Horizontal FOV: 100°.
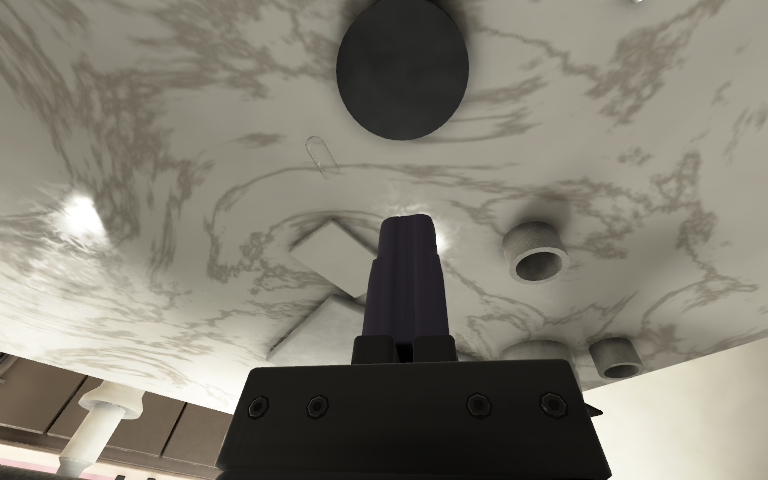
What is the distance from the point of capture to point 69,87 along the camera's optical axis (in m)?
0.426

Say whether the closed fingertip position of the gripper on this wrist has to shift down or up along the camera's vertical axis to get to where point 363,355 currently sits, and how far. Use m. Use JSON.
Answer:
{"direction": "down", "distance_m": 0.032}

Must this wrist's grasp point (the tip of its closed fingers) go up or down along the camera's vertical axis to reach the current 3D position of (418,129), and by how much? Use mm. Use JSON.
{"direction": "up", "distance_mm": 136}

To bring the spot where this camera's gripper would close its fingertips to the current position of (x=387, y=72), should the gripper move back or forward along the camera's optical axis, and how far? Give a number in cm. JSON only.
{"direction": "forward", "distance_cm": 23.0}

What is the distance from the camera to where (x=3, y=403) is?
215.7cm

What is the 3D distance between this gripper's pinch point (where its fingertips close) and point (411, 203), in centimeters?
39.3

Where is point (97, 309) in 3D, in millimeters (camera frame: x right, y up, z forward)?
(-729, -177, 820)

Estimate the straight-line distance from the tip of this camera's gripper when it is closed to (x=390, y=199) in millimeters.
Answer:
390

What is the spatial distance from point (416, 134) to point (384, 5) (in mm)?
140

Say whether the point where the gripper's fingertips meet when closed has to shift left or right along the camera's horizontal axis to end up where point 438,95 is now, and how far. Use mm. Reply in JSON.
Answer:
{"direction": "right", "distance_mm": 53}

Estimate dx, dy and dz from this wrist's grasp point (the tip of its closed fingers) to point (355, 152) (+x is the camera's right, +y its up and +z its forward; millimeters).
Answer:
(-51, 122, 332)

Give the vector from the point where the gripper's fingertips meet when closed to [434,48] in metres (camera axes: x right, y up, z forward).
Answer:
(0.044, 0.200, 0.212)

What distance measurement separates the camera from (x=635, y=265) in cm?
57.8

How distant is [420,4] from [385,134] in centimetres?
14.1

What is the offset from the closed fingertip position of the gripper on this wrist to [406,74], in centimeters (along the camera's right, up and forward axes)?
(1.5, 18.1, 23.0)

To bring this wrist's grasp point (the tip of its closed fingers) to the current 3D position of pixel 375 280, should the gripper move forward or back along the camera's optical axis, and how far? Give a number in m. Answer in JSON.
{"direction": "back", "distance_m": 0.029}

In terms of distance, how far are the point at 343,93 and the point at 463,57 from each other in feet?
0.460

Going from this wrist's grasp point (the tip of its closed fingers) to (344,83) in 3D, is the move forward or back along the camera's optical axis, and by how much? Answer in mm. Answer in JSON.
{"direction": "forward", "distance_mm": 244}

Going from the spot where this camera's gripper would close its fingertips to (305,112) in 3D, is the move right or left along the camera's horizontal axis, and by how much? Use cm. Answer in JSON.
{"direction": "left", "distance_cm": 11.4}

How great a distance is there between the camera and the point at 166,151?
48.3cm
